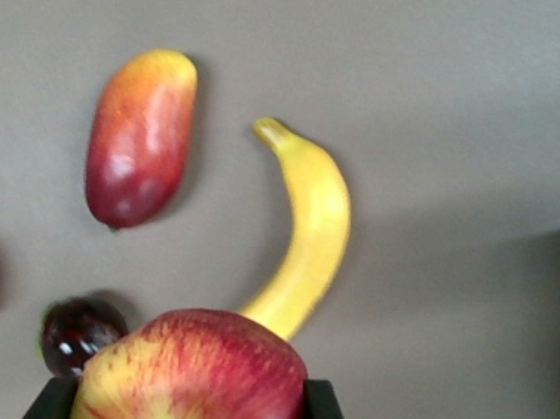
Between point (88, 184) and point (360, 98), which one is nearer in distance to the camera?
point (88, 184)

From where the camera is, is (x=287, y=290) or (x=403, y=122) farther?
(x=403, y=122)

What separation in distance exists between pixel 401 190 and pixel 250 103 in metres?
0.123

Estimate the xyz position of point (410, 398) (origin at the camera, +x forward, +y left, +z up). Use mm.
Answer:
(430, -94, -138)

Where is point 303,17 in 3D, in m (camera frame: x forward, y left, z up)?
(0.400, -0.016, 0.133)

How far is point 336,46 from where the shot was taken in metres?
0.403

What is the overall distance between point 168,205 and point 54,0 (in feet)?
0.547

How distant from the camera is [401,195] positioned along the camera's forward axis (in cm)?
41.5

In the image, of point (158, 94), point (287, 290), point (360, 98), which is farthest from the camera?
point (360, 98)

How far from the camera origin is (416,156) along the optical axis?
413mm

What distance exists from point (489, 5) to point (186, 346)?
0.356 meters

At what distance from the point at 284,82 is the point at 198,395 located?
11.89 inches

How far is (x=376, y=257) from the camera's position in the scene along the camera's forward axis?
1.375ft

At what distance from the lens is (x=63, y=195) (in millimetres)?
407

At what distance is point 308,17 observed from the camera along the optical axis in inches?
15.77

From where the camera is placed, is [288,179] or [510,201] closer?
[288,179]

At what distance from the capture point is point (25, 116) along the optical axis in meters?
0.400

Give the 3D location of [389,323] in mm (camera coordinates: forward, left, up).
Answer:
(424, -78, -82)

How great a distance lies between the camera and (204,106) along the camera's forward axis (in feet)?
1.327

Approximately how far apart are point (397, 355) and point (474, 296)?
0.227 feet

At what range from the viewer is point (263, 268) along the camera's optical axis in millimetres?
418

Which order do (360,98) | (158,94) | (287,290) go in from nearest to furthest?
(158,94), (287,290), (360,98)

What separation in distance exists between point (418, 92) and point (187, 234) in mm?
189
